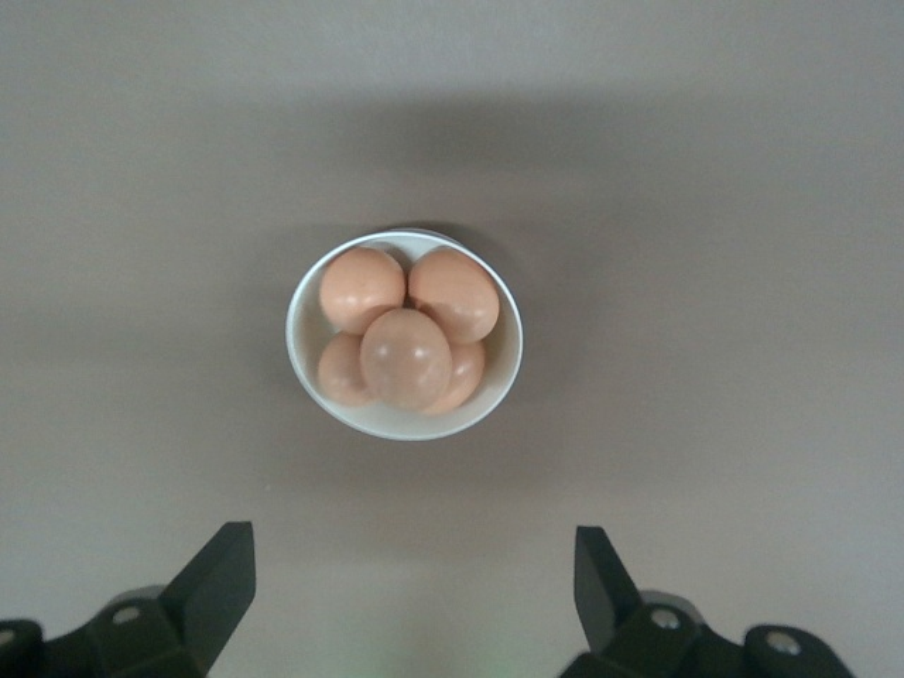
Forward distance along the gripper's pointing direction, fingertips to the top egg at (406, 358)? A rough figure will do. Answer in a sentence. Moving straight along its axis, the tool tip reaches the level of the top egg at (406, 358) after 0.10 meters.
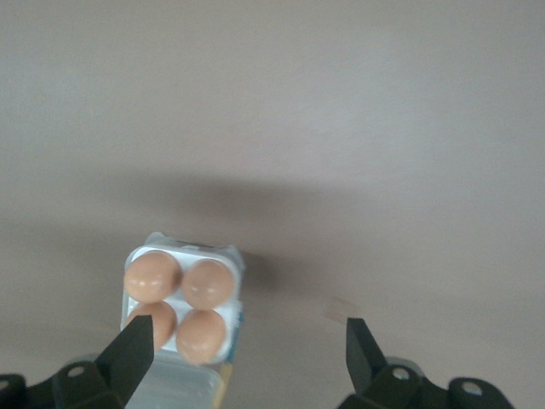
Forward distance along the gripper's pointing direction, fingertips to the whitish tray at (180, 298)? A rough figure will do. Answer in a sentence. Moving straight along its axis, the tool tip reaches the level of the whitish tray at (180, 298) after 0.12 meters.
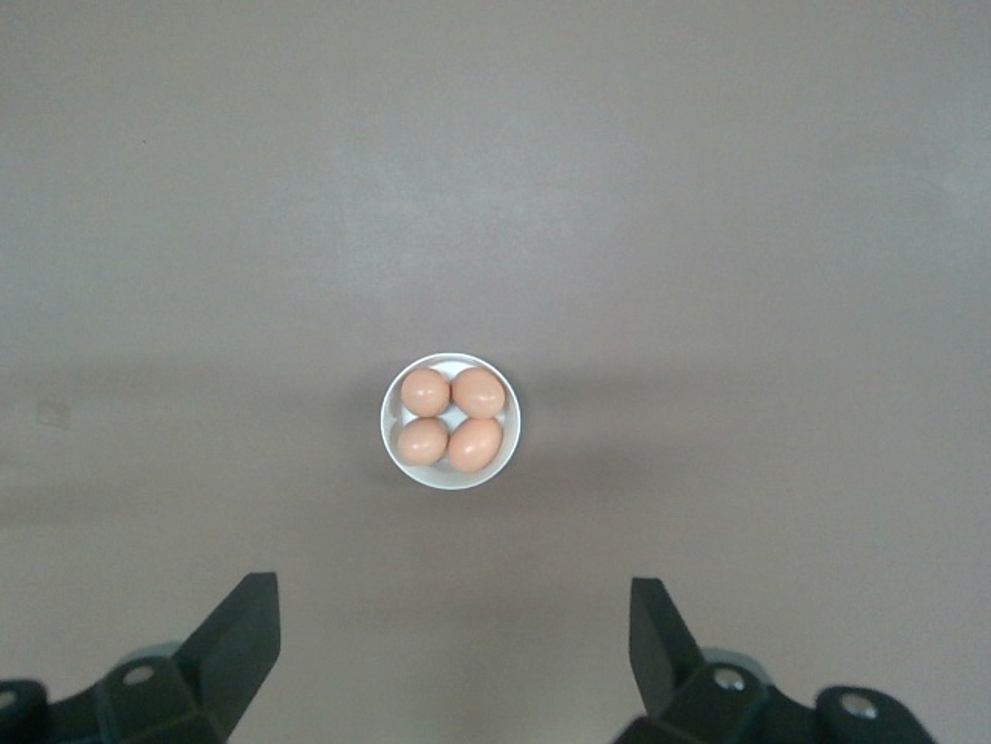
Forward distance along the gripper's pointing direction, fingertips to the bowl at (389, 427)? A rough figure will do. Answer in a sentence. Moving straight along its axis, the tool tip reaches the level of the bowl at (389, 427) after 0.36 meters.
